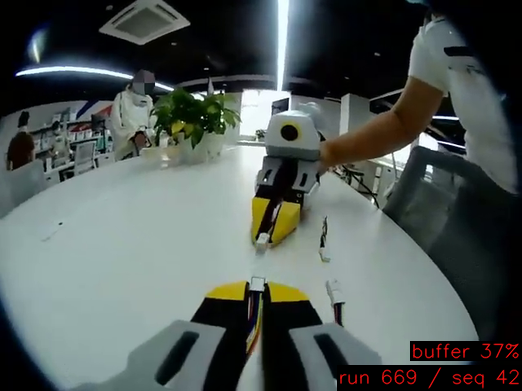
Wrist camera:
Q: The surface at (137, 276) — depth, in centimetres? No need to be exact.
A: 11 cm
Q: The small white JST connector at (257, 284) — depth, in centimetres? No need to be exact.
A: 12 cm
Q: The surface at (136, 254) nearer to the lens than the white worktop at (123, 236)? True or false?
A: true
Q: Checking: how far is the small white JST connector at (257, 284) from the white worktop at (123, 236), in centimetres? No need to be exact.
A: 17 cm
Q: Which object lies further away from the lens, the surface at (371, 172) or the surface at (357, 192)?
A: the surface at (371, 172)
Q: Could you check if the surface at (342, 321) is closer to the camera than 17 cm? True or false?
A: true
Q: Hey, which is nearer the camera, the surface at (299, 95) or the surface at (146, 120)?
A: the surface at (146, 120)
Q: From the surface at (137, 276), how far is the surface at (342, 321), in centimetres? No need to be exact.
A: 17 cm
